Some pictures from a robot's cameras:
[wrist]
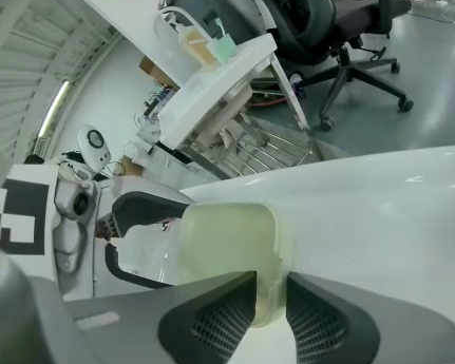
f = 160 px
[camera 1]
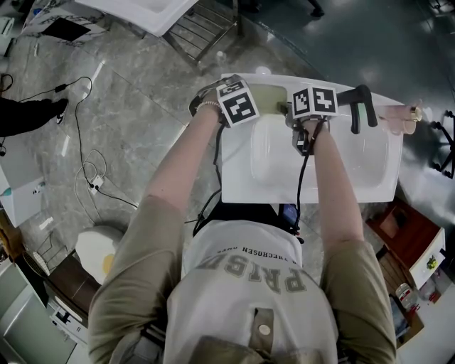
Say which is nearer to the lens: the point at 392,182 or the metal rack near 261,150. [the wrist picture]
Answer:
point at 392,182
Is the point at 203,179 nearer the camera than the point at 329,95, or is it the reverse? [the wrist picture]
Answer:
point at 329,95
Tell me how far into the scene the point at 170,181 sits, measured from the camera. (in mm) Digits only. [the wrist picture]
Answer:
2421
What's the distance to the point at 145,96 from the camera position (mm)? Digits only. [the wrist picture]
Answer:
3681
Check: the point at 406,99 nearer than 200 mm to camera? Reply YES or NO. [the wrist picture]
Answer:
NO
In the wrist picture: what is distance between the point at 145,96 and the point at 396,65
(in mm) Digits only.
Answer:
4578
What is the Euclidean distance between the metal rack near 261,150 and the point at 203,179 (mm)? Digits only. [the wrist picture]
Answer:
958
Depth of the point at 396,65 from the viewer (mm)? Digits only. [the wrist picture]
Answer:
466
